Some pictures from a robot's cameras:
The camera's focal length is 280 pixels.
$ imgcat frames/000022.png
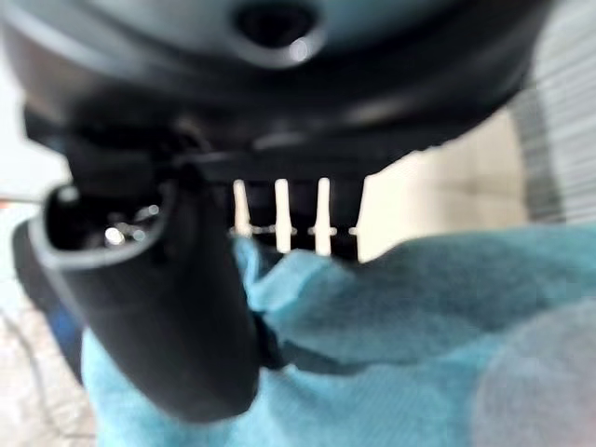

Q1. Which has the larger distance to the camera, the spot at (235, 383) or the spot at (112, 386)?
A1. spot at (112, 386)

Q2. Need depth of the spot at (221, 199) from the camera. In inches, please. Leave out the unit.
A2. 3.4

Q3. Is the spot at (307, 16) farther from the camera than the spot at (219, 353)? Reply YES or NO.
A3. NO

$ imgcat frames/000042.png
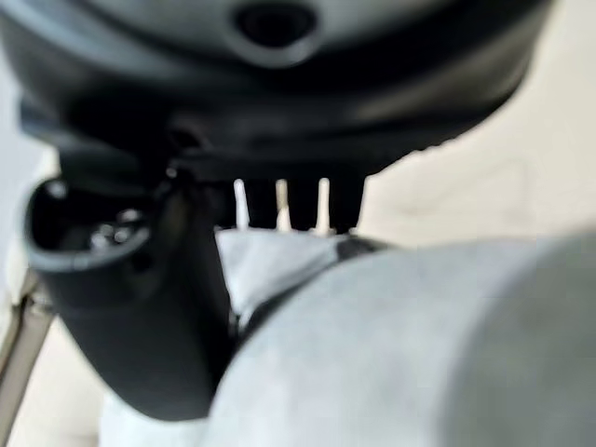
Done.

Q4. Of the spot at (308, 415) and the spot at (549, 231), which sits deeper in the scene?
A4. spot at (549, 231)

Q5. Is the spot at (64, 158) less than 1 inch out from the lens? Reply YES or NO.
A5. NO

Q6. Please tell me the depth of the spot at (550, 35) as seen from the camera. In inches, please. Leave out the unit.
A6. 10.5

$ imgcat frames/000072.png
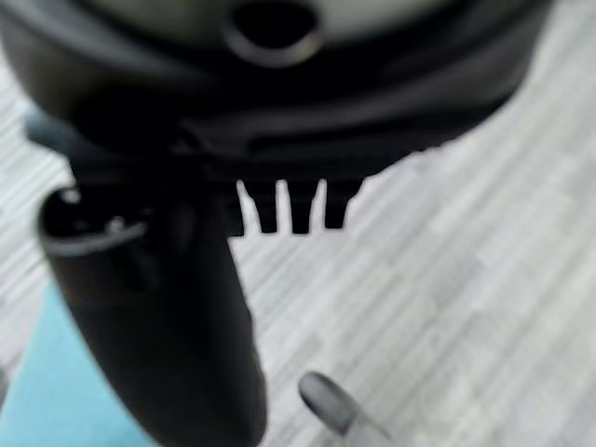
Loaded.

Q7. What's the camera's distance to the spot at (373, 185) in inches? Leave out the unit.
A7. 28.3

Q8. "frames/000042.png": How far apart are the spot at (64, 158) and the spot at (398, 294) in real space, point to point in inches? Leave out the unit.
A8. 3.0

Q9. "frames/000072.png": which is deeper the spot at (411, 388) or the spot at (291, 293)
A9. spot at (291, 293)

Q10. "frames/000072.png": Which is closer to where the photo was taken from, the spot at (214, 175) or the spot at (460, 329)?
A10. spot at (214, 175)

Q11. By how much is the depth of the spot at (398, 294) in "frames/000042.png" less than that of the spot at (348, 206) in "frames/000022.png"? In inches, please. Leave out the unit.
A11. 2.3

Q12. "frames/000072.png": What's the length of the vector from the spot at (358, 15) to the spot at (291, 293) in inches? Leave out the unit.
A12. 25.1

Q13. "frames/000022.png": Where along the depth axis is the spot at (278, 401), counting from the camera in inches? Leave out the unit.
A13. 4.2

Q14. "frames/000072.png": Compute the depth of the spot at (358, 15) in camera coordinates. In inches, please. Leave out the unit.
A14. 1.7

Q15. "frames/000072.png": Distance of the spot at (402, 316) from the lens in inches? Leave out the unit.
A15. 23.4

